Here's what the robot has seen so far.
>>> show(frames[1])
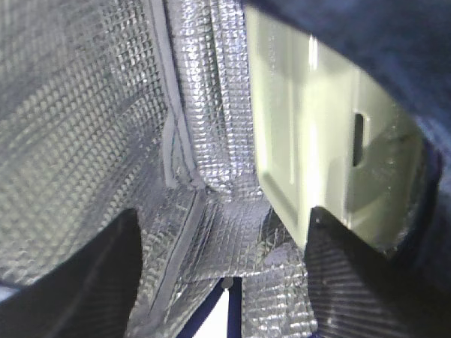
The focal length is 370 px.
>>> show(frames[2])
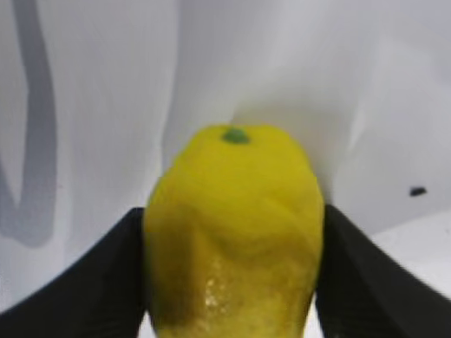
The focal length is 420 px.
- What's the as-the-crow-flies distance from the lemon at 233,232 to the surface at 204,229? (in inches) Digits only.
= 0.3
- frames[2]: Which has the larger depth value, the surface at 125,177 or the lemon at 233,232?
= surface at 125,177
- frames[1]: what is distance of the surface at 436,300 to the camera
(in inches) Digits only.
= 2.8
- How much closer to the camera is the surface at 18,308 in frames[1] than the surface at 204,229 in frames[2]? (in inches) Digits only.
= 1.1
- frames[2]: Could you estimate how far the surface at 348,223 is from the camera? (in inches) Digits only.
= 4.2
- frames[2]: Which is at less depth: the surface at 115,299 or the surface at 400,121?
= surface at 115,299
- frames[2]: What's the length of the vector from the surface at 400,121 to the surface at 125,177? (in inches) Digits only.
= 3.6
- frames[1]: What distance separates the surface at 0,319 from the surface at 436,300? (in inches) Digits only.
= 3.1
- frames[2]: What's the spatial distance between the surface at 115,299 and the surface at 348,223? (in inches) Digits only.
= 2.3
